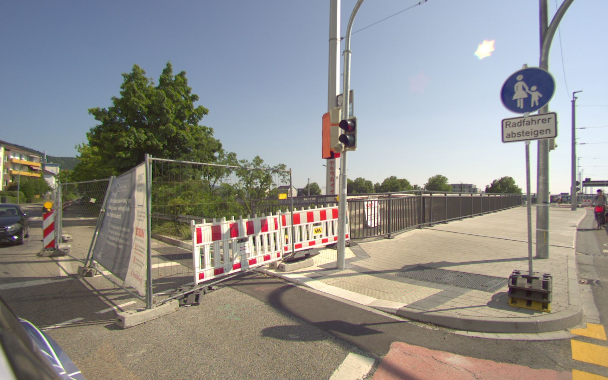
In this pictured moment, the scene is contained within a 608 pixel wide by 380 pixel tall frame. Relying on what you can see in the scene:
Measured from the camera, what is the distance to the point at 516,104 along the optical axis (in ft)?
13.8

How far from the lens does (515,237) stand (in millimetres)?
9669

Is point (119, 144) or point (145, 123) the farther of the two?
point (145, 123)

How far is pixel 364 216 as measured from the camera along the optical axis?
10.4 meters

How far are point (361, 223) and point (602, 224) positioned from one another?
15.1 m

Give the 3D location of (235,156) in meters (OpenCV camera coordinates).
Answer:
(-3.80, -1.90, 18.87)

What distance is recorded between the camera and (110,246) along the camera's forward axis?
11.2 meters

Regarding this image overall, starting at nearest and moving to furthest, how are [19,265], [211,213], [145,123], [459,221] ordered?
[19,265], [211,213], [459,221], [145,123]

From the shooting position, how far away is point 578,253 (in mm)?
7150

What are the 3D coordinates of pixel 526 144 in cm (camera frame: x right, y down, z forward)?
(320, -61, 445)

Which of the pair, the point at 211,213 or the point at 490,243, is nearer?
the point at 490,243

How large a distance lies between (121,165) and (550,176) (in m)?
20.8

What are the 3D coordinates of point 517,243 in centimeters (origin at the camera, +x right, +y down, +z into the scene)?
(586, 142, 848)

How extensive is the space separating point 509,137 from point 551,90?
2.28ft

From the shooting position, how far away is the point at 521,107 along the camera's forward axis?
4.17m

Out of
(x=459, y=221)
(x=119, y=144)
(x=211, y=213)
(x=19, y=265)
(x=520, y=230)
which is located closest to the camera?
(x=19, y=265)

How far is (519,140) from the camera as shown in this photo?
4218 millimetres

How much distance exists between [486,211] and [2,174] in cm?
8815

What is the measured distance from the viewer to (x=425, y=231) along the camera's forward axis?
10.6 m

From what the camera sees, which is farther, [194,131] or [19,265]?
[194,131]

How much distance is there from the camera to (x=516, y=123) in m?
4.21

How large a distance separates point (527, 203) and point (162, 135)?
35.1m

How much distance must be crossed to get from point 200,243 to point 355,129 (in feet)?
22.3
